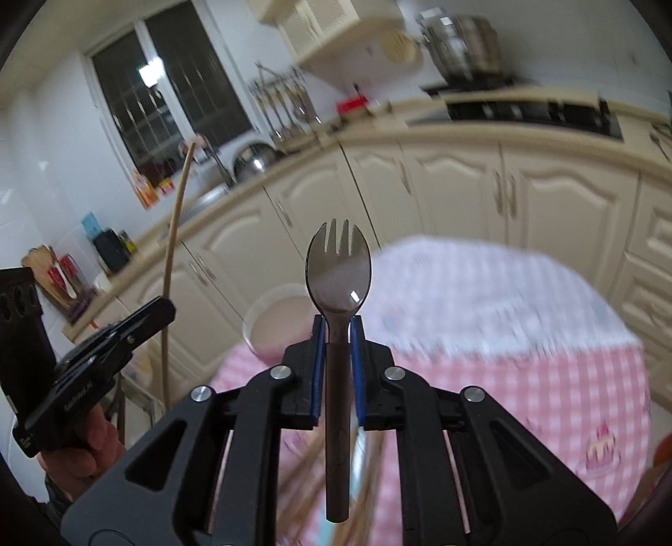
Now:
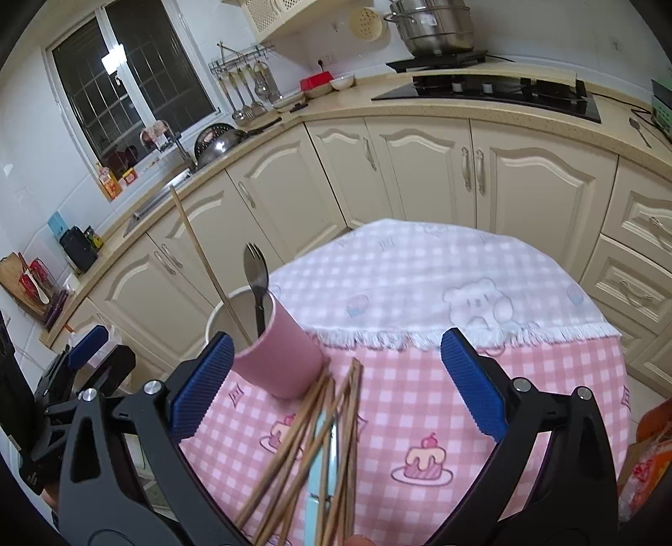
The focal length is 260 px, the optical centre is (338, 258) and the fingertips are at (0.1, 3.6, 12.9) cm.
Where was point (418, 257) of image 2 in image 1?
[451, 272]
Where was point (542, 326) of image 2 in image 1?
[568, 337]
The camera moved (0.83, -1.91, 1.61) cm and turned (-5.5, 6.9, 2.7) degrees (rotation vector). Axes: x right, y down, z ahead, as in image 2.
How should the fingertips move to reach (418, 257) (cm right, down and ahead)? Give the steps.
Match in image 1: (451, 272)
Lens distortion: small
Corrected for the turn = (451, 272) rotated by (5.5, -6.9, -2.7) degrees = (415, 243)
Disparity in y = 243 - 257 = -14 px
Pixels from centre = 243 - 258 = -15 px
Depth = (focal length * move down - pixels from centre * move ahead) / disparity = (260 * (-1.91) - (-15) * 1.61) / (-14) = (-496.6 - (-24.15)) / (-14) = -472.45 / (-14) = 33.7 cm
Right of the camera: about 10.8 cm
Down from the camera: about -0.1 cm
Offset = (right, down, depth) - fingertips = (10.8, -0.1, 33.7) - (0.1, 3.6, 12.9) = (10.7, -3.7, 20.8) cm
Between the fingers? no
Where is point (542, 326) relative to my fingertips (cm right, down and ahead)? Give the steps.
Match in image 1: (568, 337)
Lens distortion: too large to triangulate
Depth by eye: about 20.4 cm
Right of the camera: about 21.6 cm
Down from the camera: about 7.2 cm
Offset = (right, down, depth) - fingertips = (21.6, 7.2, 20.4) - (0.1, 3.6, 12.9) = (21.5, 3.6, 7.5) cm
Between the fingers? no
